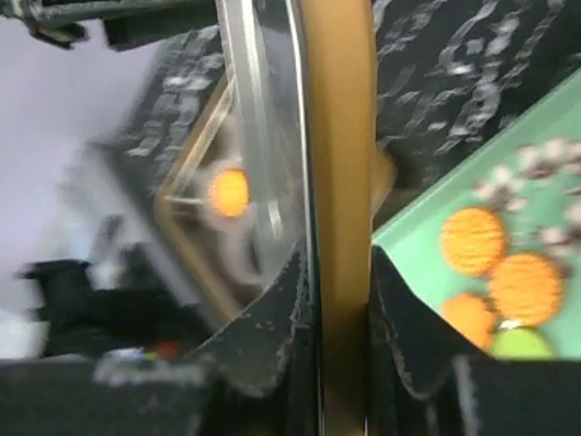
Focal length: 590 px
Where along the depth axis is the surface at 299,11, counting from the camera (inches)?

Around 3.1 in.

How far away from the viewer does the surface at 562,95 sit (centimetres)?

I'd estimate 37.4 cm.

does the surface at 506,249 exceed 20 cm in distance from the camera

Yep

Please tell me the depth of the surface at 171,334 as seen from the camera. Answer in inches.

Looks like 25.6 in.

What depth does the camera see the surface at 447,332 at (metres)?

Around 0.088 m.

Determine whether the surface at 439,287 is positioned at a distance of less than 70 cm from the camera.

Yep

